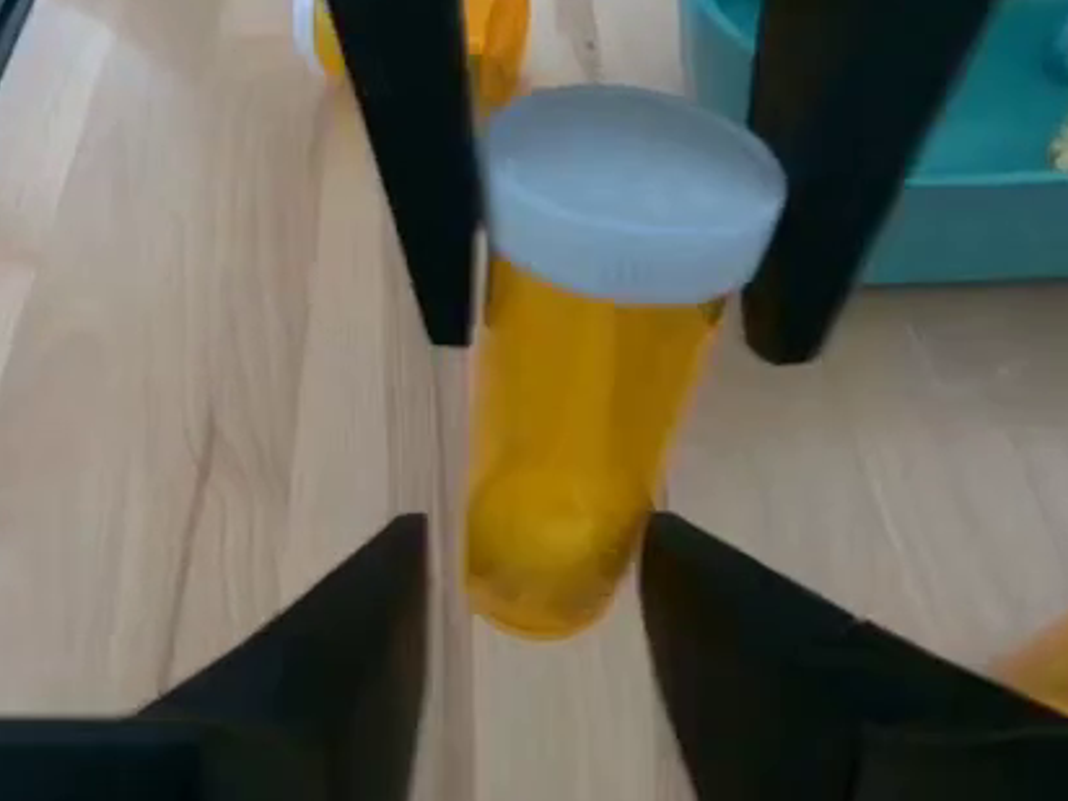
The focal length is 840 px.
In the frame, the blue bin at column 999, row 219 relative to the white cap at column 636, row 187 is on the right.
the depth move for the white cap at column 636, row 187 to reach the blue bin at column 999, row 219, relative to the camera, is farther
